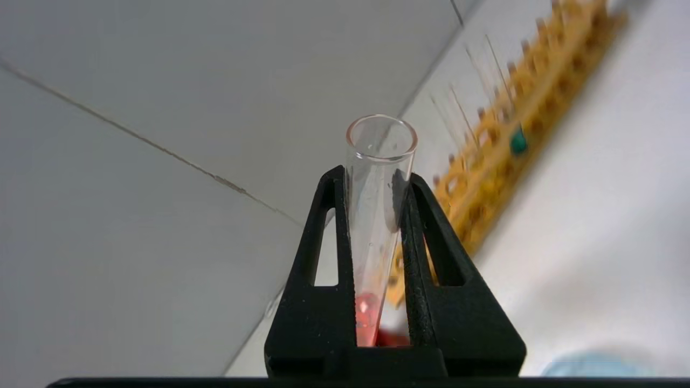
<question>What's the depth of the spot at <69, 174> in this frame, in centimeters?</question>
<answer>32.4 cm.</answer>
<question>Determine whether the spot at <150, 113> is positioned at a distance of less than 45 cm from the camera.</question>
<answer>Yes.</answer>
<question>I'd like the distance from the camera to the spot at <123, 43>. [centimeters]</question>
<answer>31.1 cm.</answer>
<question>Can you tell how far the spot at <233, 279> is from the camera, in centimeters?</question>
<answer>48.3 cm.</answer>
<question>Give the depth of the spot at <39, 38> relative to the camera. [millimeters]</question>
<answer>278 mm.</answer>
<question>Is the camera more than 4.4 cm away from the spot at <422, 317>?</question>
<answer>Yes.</answer>
